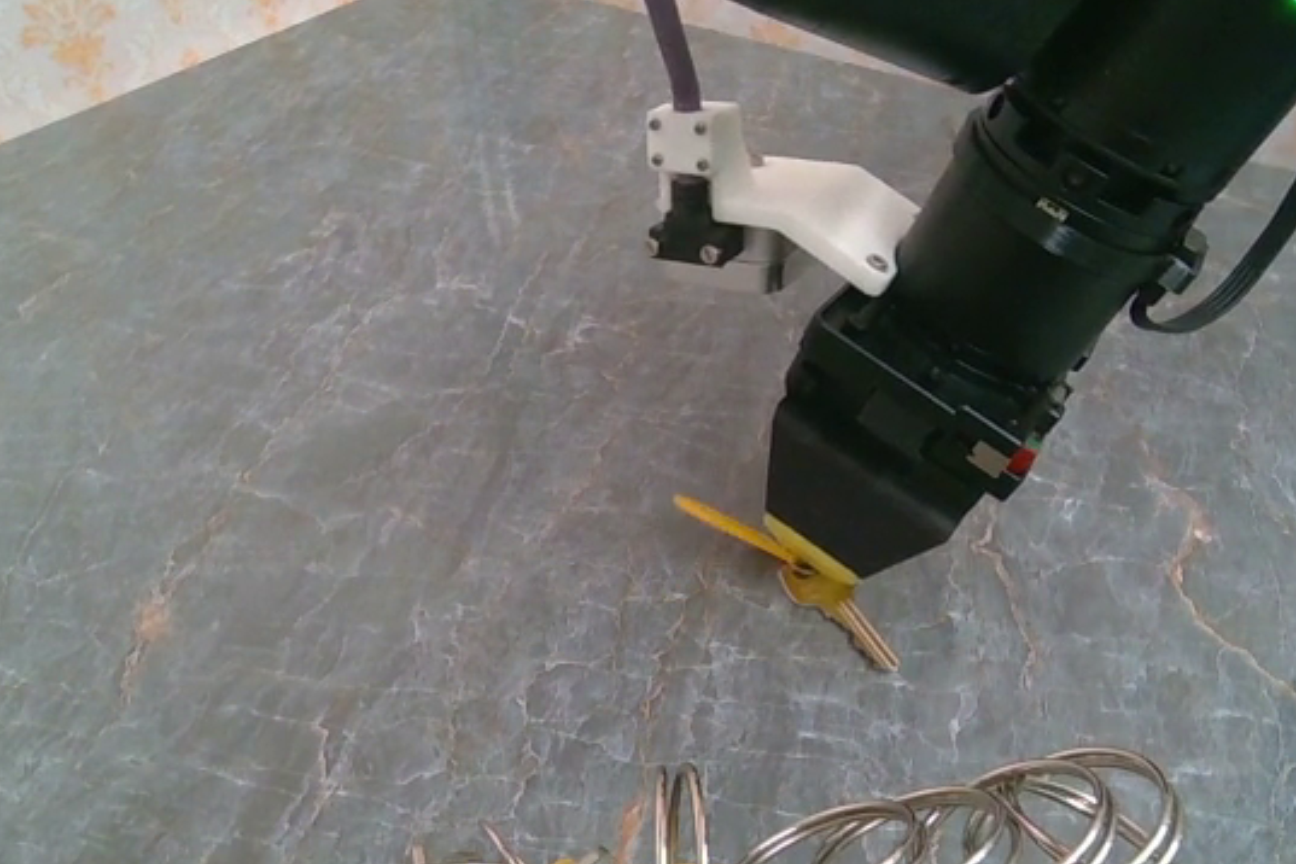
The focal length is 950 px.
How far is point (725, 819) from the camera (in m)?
0.261
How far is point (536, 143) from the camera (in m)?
0.535
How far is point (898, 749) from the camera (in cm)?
27.8
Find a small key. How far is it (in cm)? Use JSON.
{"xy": [814, 590], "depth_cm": 31.2}
